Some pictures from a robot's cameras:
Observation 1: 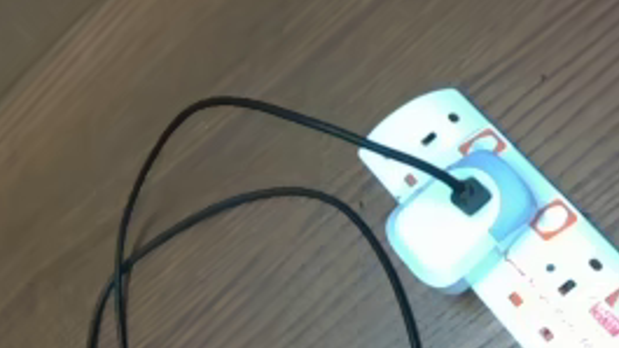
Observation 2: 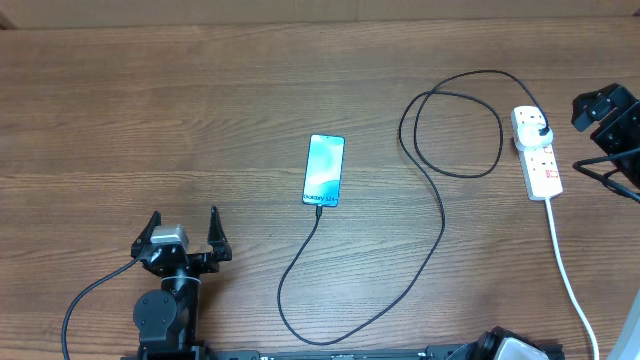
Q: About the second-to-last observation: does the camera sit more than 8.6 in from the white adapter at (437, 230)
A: Yes
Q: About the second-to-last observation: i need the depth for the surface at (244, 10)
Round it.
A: 21 in
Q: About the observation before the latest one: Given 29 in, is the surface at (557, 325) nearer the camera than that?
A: Yes
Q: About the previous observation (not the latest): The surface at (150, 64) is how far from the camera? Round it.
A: 22 in
